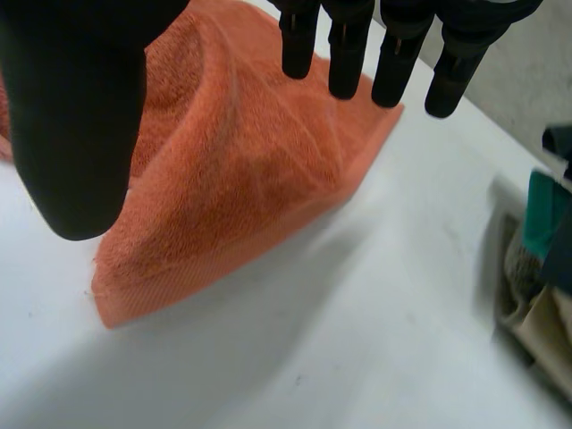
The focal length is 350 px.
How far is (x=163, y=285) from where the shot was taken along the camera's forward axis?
0.567 ft

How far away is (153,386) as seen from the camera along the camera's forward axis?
14.7cm

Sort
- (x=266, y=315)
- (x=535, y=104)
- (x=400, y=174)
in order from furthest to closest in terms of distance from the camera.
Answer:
1. (x=535, y=104)
2. (x=400, y=174)
3. (x=266, y=315)

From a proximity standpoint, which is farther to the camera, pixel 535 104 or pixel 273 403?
pixel 535 104

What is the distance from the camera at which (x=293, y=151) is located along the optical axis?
27.1 centimetres

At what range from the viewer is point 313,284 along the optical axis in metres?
0.216

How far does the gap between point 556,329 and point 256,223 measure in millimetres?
201

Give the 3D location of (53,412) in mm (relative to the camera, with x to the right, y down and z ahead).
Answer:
(-86, 75, 130)

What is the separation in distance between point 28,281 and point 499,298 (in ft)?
1.054

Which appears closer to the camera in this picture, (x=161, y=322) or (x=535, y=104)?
(x=161, y=322)

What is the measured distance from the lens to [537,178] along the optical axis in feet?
1.050

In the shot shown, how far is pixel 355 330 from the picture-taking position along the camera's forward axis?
8.19 inches

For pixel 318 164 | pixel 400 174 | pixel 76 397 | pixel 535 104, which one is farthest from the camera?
pixel 535 104

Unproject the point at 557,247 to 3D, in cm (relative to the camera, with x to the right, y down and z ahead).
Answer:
(15.4, 2.0, 19.6)

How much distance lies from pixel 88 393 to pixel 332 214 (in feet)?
0.594

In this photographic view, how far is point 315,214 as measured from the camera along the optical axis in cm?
25.2

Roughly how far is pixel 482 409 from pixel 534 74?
0.538 meters

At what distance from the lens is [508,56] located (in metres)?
0.550

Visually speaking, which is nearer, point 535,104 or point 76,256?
point 76,256

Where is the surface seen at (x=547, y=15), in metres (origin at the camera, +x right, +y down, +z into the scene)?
(0.382, -0.284, 0.505)

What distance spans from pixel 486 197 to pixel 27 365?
422 millimetres

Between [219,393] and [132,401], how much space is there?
0.119 ft

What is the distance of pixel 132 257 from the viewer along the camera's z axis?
0.556ft
